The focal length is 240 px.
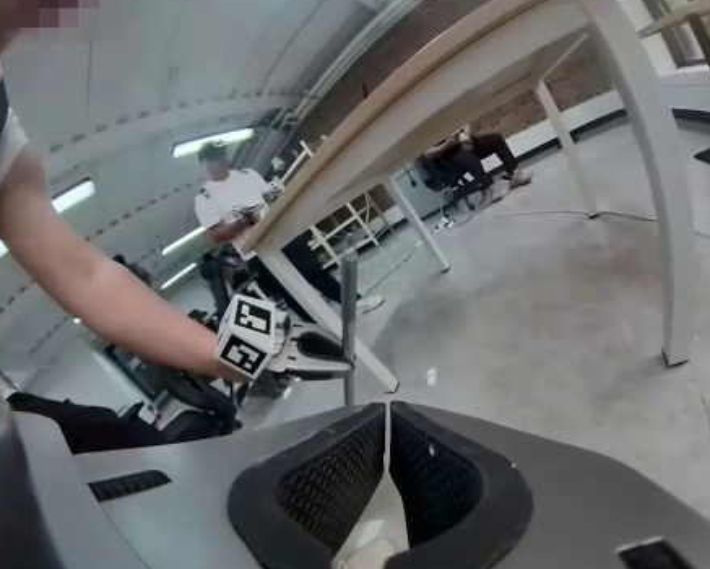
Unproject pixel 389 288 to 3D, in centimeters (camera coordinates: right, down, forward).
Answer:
(26.2, 3.2, 187.5)

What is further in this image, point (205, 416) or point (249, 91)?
point (249, 91)

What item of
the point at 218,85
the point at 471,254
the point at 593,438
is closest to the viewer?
the point at 593,438

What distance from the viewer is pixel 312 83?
3192 millimetres

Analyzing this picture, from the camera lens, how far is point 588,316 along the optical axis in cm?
54.4

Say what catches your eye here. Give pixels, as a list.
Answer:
- pole [348,298]

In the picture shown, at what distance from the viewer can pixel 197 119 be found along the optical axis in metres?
2.368

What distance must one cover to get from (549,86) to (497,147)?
144.6cm

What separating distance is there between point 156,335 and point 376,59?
3953 mm

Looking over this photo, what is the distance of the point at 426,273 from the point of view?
1.635 metres

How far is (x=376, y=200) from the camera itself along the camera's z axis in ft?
13.111

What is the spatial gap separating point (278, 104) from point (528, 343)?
160.62 inches

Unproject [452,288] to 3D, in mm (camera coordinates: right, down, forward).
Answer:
(518, 22, 1243)

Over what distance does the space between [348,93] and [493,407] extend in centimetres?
405.9

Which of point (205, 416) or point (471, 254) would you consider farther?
point (471, 254)

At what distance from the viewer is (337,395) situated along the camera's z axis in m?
1.147

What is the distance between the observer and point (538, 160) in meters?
2.155

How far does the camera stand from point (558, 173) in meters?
1.523
